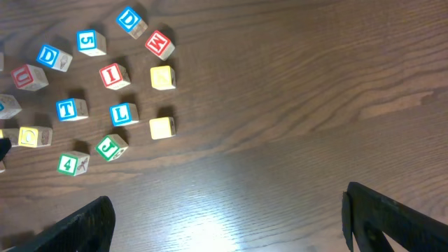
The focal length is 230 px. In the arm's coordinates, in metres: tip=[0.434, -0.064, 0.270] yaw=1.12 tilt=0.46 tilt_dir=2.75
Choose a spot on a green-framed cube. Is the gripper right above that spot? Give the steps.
Green-framed cube: at (113, 146)
Where the gripper would land: (227, 151)
Gap right in the picture ≈ -0.178 m
Gap up in the picture ≈ 0.009 m
Picture right, in the arm's axes = (cos(yaw), sin(yaw)) = (cos(1.12), sin(1.12)) = (0.436, 0.900)
Picture up, in the arm's axes = (-sin(yaw), cos(yaw)) = (-0.900, 0.436)
Move = gap right · picture right + gap up · picture up = -0.178 · (0.436, 0.900) + 0.009 · (-0.900, 0.436) = (-0.086, -0.156) m
Goal = tip + move = (0.434, -0.064) + (-0.086, -0.156) = (0.348, -0.220) m
Distance to move = √((-0.086)² + (-0.156)²) = 0.178 m
Lined up (within 0.02 m)? 0.178 ≥ 0.02, so no
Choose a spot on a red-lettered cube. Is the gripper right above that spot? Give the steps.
Red-lettered cube: at (114, 74)
Where the gripper would land: (227, 151)
Gap right in the picture ≈ -0.175 m
Gap up in the picture ≈ 0.121 m
Picture right, in the arm's axes = (cos(yaw), sin(yaw)) = (cos(1.12), sin(1.12)) = (0.436, 0.900)
Picture up, in the arm's axes = (-sin(yaw), cos(yaw)) = (-0.900, 0.436)
Move = gap right · picture right + gap up · picture up = -0.175 · (0.436, 0.900) + 0.121 · (-0.900, 0.436) = (-0.185, -0.105) m
Goal = tip + move = (0.434, -0.064) + (-0.185, -0.105) = (0.249, -0.169) m
Distance to move = √((-0.185)² + (-0.105)²) = 0.213 m
Lined up (within 0.02 m)? 0.213 ≥ 0.02, so no
